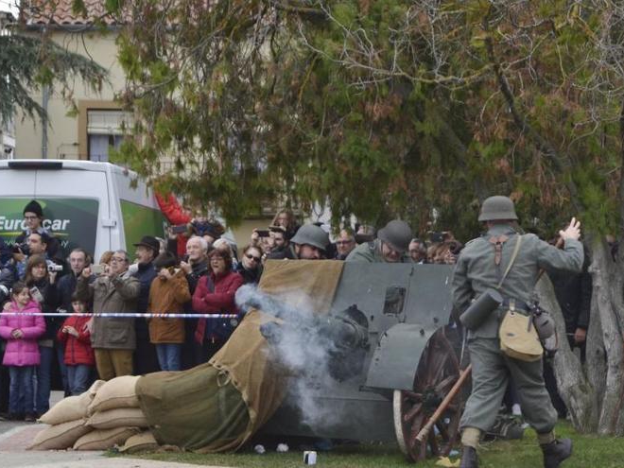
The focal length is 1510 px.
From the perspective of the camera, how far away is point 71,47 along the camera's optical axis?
29051 millimetres

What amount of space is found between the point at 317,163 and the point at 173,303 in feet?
6.83

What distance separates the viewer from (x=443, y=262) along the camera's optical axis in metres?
14.5

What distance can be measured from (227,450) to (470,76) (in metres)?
3.78

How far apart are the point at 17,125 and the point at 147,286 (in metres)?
23.1

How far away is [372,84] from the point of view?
13.4 m

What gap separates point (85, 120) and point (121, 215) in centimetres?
1910

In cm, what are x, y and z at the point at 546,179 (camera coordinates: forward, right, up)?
(1315, 203, 48)

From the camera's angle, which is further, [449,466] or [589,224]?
[589,224]

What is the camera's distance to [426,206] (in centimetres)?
1920

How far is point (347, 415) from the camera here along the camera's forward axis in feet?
37.3

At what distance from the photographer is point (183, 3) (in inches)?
558

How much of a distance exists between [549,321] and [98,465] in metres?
3.34

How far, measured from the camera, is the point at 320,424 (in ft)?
37.7

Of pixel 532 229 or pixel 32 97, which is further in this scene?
pixel 32 97

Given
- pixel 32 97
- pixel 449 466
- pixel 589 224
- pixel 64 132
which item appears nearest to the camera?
pixel 449 466

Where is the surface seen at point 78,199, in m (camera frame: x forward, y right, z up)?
(18.06, -2.81, 0.42)

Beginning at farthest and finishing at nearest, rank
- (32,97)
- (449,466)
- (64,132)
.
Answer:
(64,132)
(32,97)
(449,466)

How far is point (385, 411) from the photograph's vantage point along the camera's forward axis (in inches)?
444

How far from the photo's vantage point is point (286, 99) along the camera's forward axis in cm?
1415

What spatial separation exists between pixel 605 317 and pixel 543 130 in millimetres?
1745

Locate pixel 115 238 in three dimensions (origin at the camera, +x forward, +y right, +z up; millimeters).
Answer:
(17979, -2342, -56)

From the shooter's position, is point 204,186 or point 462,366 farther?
point 204,186
